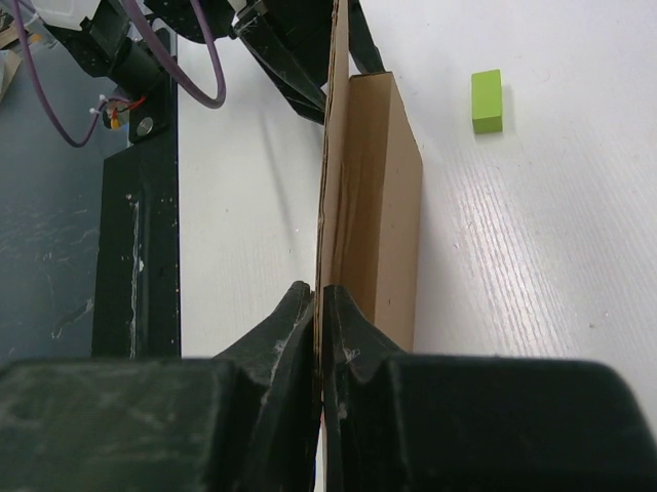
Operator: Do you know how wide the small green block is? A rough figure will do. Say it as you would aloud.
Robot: Twenty-five millimetres.
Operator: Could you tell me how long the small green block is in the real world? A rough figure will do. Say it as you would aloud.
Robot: Fifty-six millimetres.
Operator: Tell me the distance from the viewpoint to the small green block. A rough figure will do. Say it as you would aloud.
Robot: Three hundred fifty-five millimetres.
